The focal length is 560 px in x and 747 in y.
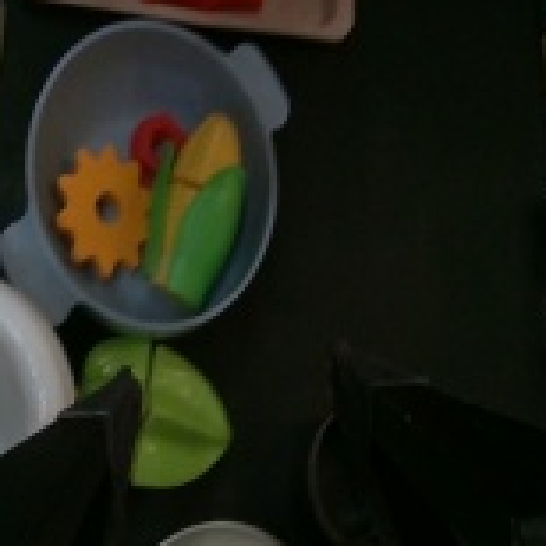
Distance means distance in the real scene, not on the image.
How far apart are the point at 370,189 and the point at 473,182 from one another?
7.5 cm

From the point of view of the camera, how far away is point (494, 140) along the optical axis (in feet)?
1.260

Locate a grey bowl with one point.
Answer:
(150, 175)

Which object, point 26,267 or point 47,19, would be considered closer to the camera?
point 26,267

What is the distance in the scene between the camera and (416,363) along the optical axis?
0.333 meters

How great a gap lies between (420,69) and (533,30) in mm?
102

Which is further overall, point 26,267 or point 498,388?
point 498,388

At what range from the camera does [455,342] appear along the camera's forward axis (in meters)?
0.345

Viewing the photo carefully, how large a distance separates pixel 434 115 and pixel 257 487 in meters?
0.213

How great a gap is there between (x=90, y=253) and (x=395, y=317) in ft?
0.578

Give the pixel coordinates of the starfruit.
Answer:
[150, 416]

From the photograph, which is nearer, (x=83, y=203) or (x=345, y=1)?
(x=83, y=203)

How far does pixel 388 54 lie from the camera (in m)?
0.369

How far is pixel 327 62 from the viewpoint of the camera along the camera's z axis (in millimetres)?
353

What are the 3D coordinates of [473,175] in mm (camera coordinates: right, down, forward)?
(129, -47, 373)

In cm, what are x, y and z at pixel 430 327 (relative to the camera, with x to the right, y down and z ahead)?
(9.4, 2.5, 34.0)

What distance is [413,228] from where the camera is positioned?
350 mm

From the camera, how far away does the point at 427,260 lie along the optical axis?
349 millimetres

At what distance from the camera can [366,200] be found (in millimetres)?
343
